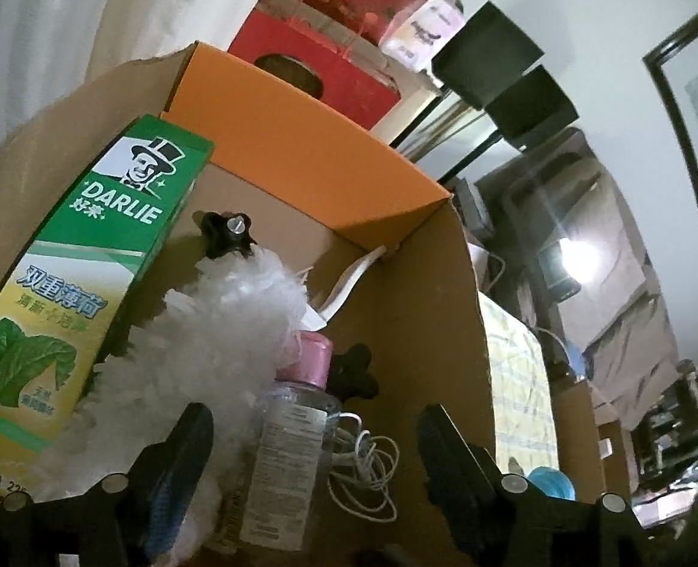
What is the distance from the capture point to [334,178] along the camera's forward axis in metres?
0.29

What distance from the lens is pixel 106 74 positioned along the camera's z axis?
14.0 centimetres

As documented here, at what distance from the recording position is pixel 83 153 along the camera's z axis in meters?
0.15

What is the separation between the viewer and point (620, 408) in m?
1.52

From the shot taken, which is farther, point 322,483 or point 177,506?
point 322,483

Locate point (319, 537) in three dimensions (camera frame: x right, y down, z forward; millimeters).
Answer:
(-14, 146, 177)

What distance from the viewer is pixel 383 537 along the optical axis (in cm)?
18.6

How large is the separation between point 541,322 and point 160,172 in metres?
0.78

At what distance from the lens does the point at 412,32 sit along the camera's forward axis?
562 millimetres

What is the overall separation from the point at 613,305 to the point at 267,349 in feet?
4.63

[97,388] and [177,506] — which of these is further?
[97,388]

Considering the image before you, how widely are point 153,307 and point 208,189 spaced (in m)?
0.11

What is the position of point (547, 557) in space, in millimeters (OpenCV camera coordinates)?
(40, 51, 49)

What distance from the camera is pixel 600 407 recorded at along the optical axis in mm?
549

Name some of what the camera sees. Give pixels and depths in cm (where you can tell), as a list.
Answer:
- cardboard box (460, 313): 23.9 cm
- toothpaste carton (76, 288): 12.8 cm
- clear bottle (290, 444)
- duster (220, 337): 13.9 cm

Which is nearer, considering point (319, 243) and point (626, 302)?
point (319, 243)

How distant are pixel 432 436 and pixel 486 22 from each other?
0.78 metres

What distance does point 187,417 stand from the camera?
9.4 cm
